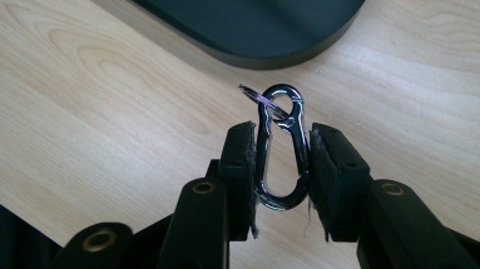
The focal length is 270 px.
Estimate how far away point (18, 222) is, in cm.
22.0
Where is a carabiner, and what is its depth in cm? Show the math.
Position in the image: (281, 203)
Opposite edges: (257, 147), (307, 147)
Apparent size = 307 - 257 = 50 px
True size ≈ 1.8 cm
Depth = focal length · true size / apparent size = 270 · 1.8 / 50 = 9.7 cm
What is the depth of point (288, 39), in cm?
19.8
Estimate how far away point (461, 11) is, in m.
0.188
